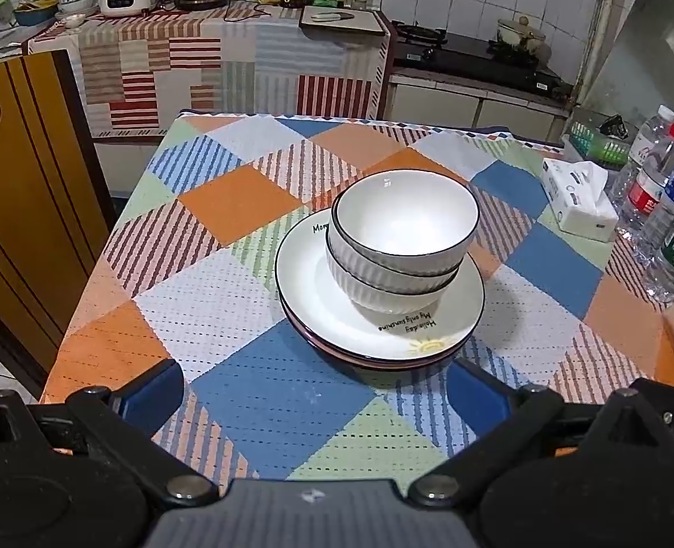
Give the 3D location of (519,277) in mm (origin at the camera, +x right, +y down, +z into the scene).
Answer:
(226, 5, 494)

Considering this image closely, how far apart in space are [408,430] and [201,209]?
0.364m

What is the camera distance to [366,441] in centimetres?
33.5

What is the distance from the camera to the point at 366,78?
1353 millimetres

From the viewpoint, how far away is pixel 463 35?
1.605m

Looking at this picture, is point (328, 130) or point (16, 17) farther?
point (16, 17)

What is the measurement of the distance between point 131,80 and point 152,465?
1585 mm

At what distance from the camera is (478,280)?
0.408m

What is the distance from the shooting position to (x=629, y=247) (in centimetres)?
57.1

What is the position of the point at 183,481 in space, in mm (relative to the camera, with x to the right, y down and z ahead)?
(-25, 35, 62)

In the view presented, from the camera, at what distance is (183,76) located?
1.303m

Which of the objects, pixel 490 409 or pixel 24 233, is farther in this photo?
pixel 24 233

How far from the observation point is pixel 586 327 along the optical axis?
445mm

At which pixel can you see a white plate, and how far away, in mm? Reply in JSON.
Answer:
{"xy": [378, 322], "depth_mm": 388}

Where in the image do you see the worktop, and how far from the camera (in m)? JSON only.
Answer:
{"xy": [260, 401], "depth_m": 0.350}

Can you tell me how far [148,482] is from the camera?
6.1 cm

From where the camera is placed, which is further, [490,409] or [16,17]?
[16,17]

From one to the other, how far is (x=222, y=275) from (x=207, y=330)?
2.91 inches

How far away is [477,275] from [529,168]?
0.391m
